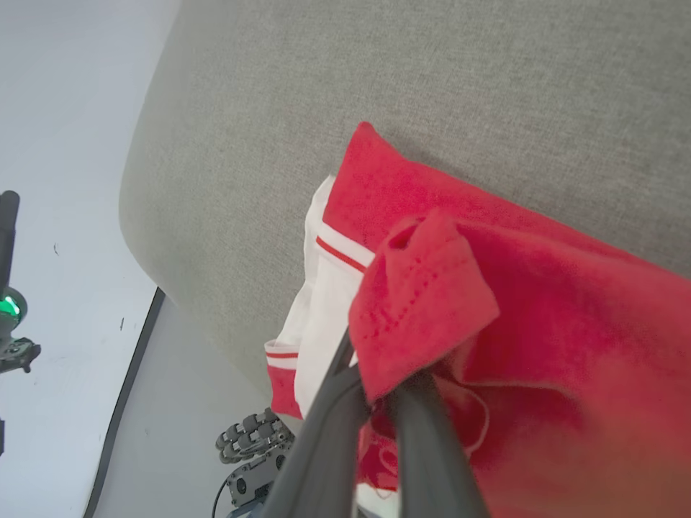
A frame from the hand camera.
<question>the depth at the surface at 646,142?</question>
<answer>Approximately 13.1 centimeters.</answer>
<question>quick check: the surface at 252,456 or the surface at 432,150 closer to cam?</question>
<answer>The surface at 432,150.</answer>
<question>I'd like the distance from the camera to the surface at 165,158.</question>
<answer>Approximately 36.8 centimeters.</answer>
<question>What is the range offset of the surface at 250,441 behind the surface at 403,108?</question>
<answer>Approximately 28.0 centimeters.</answer>
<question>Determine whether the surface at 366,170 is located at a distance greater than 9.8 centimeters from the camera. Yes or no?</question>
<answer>Yes.</answer>
